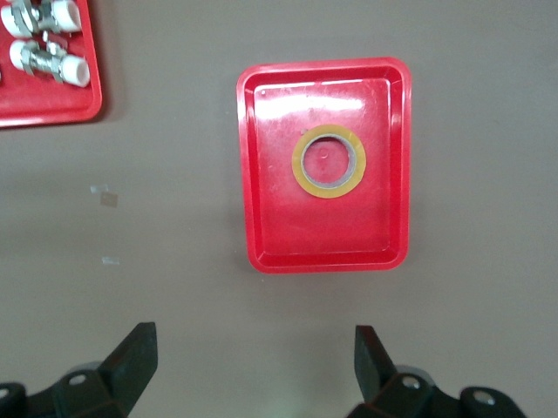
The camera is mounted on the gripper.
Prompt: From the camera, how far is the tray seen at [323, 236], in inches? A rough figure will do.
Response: 23 inches.

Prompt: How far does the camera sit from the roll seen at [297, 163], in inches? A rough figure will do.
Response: 21 inches.

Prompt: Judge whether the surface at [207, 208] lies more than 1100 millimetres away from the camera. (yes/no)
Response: No.

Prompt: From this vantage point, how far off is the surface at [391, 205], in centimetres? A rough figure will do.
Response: 56 centimetres.

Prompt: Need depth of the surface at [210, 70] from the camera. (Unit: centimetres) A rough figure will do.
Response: 54 centimetres.

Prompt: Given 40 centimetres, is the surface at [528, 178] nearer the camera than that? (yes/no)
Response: No.

